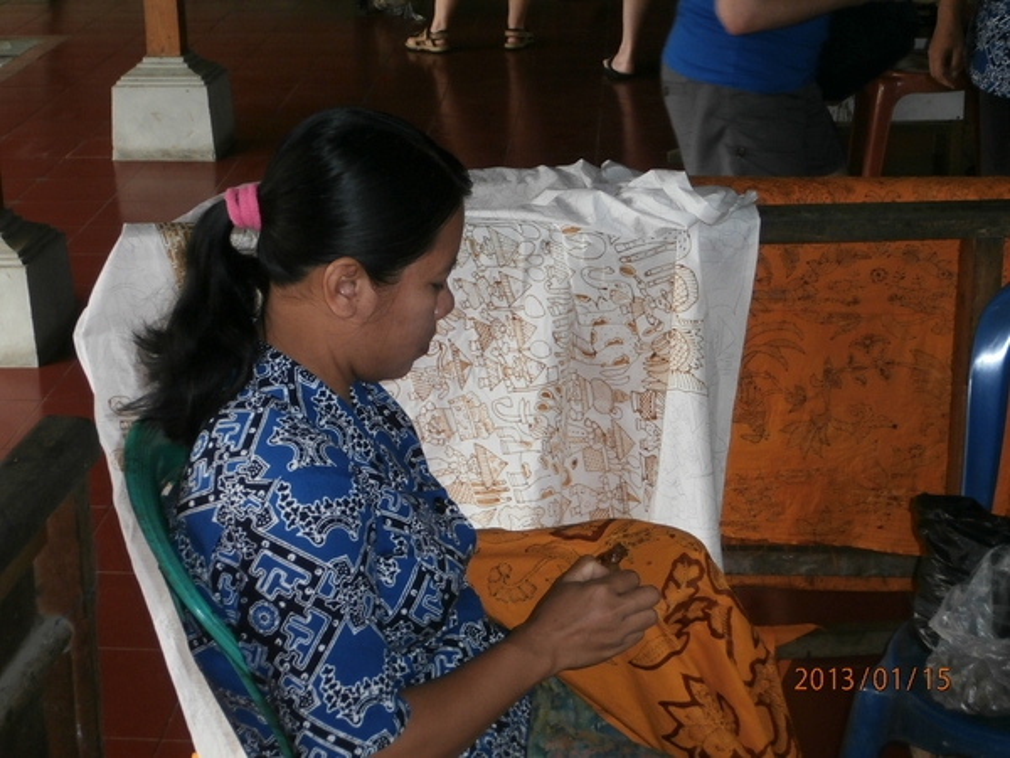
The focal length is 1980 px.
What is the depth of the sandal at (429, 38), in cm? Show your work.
Opposite edges: (405, 41), (449, 46)
Real size ≈ 19.4 cm
Size in pixels = sqrt((449 - 405)^2 + (46 - 41)^2) = 44 px
Depth = focal length * real size / size in pixels = 1980 * 19.4 / 44 = 873.0 cm
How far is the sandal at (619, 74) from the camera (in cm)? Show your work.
Opposite edges: (603, 60), (630, 79)
Real size ≈ 13.5 cm
Size in pixels = sqrt((630 - 603)^2 + (79 - 60)^2) = 33 px
Depth = focal length * real size / size in pixels = 1980 * 13.5 / 33 = 810.0 cm
